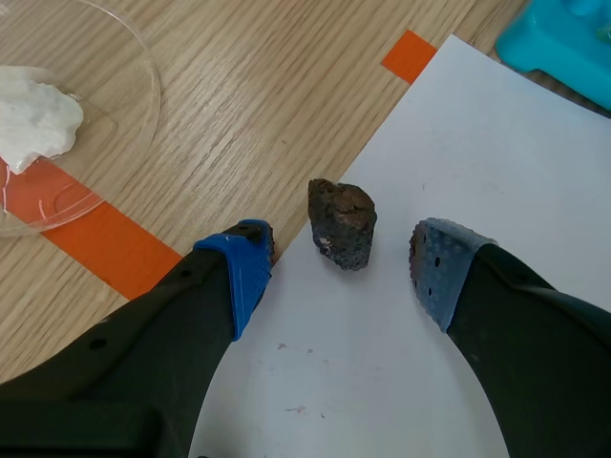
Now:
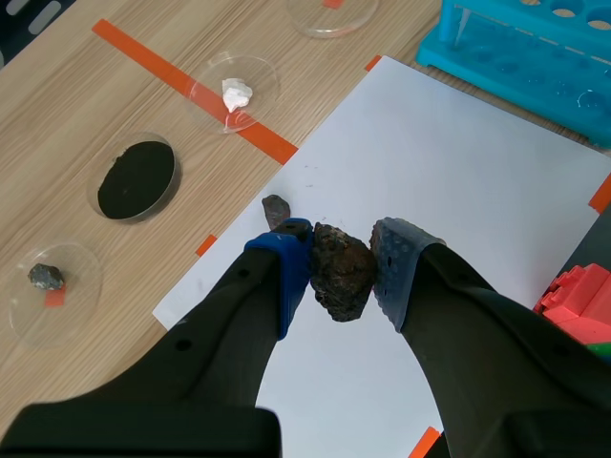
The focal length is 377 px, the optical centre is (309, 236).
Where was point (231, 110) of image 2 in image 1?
[18, 167]
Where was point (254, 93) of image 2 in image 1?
[89, 112]
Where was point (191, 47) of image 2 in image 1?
out of view
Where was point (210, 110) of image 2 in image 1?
out of view
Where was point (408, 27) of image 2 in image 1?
out of view
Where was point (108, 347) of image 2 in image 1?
out of view
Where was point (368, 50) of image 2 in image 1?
[385, 14]
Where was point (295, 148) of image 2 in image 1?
hidden
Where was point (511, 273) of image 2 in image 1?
out of view
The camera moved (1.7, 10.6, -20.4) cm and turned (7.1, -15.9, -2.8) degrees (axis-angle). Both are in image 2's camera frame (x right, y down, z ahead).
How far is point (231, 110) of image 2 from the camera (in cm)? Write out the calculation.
In image 1: (18, 167)
Lens distortion: small
Without the rotation = (18, 167) rotated by (-7.1, 15.9, 2.8) degrees = (163, 212)
Parallax in y = 212 - 110 = 102 px
Pixels from centre = 212 - 236 = -24 px
Depth = (focal length × move down - pixels from centre × move ahead) / parallax = (377 × 10.6 - (-24) × (-20.4)) / 102 = (3996.2 - 489.6) / 102 = 3506.6 / 102 = 34.4 cm
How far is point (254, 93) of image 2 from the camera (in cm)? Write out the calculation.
In image 1: (89, 112)
Lens distortion: small
Without the rotation = (89, 112) rotated by (-7.1, 15.9, 2.8) degrees = (221, 166)
Parallax in y = 166 - 93 = 73 px
Pixels from centre = 166 - 236 = -70 px
Depth = (focal length × move down - pixels from centre × move ahead) / parallax = (377 × 10.6 - (-70) × (-20.4)) / 73 = (3996.2 - 1428) / 73 = 2568.2 / 73 = 35.2 cm
